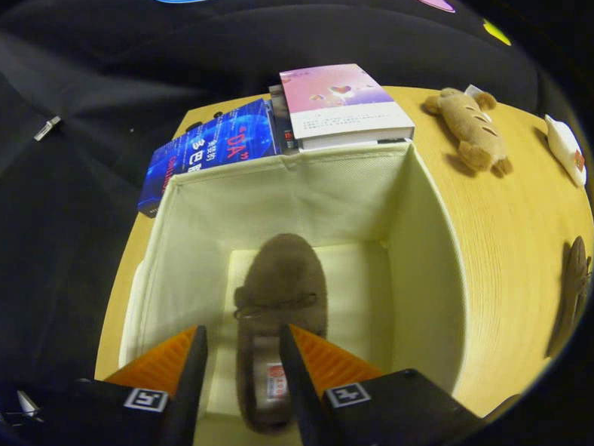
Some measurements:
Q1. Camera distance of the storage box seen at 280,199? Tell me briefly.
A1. Close to 21.2 cm.

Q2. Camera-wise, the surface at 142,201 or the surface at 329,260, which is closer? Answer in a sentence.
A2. The surface at 329,260 is closest.

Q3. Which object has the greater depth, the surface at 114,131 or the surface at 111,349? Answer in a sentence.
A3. It's the surface at 114,131.

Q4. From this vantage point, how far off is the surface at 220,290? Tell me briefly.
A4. About 25.0 cm from the camera.

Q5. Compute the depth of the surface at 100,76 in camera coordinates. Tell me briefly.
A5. Close to 40.4 cm.

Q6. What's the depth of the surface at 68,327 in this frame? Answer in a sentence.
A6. It's 39.7 cm away.

